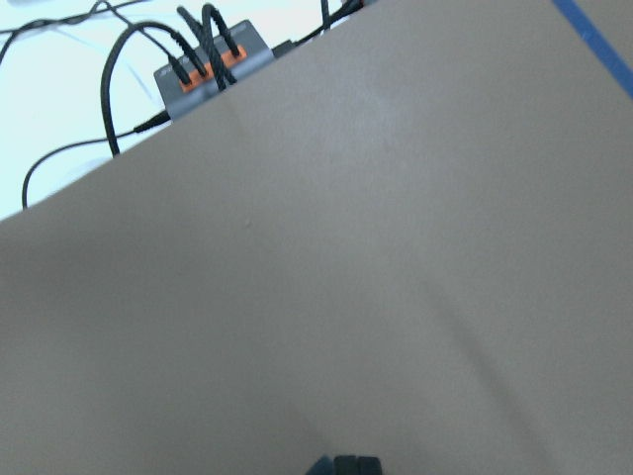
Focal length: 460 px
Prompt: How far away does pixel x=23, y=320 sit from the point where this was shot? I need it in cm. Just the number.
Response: 25.4

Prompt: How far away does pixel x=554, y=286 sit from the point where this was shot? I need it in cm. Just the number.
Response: 22.6

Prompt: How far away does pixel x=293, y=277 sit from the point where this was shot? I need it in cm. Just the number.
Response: 24.2

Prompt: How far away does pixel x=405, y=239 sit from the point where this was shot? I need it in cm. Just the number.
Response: 24.0

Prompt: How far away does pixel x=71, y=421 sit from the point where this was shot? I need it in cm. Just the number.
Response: 23.9

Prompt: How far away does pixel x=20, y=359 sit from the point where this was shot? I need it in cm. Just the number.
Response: 24.9

